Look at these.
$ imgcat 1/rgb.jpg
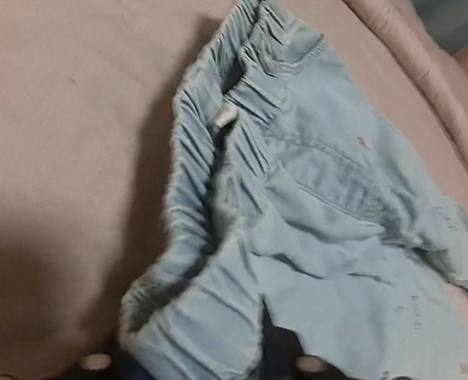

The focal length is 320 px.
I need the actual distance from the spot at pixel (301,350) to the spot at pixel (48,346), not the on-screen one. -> 79 mm
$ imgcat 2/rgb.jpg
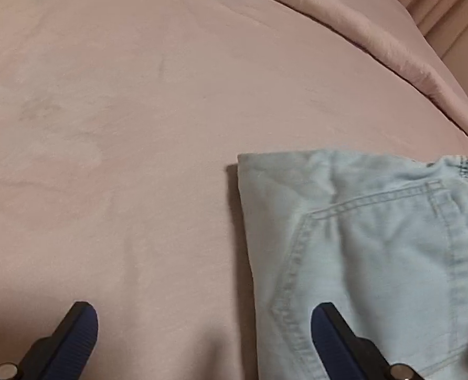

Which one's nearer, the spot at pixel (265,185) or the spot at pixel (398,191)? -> the spot at pixel (398,191)
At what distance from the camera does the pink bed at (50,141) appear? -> 192 mm
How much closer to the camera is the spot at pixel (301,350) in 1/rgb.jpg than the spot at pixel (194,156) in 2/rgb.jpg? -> 156 mm
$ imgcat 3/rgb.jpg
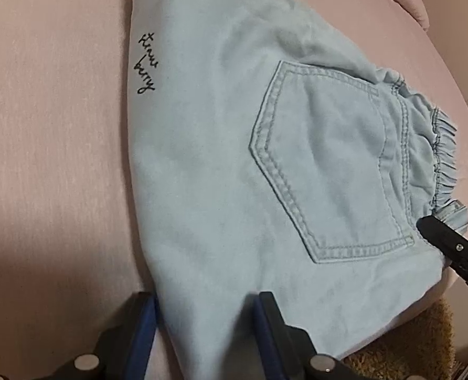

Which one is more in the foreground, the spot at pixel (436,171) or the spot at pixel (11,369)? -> the spot at pixel (11,369)
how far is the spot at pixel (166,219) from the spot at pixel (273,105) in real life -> 77 mm
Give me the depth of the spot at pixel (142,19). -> 130 mm
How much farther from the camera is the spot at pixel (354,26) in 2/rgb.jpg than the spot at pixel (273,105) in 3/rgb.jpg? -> 463 mm
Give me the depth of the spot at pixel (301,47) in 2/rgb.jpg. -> 486 mm
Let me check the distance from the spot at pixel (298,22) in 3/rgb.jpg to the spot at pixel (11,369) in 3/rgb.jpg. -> 208 mm
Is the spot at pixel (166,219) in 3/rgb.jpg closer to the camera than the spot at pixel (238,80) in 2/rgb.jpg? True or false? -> true
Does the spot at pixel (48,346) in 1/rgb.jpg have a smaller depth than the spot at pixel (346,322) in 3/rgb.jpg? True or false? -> true
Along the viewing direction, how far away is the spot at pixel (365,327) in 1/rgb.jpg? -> 171 mm
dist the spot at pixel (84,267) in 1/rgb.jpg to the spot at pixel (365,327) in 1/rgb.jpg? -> 160 mm
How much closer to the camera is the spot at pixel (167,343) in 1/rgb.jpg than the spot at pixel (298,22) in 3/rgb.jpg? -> 90 mm
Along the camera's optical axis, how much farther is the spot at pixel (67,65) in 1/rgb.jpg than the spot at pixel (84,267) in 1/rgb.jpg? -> 29 mm
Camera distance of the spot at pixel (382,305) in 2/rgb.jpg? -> 148 mm
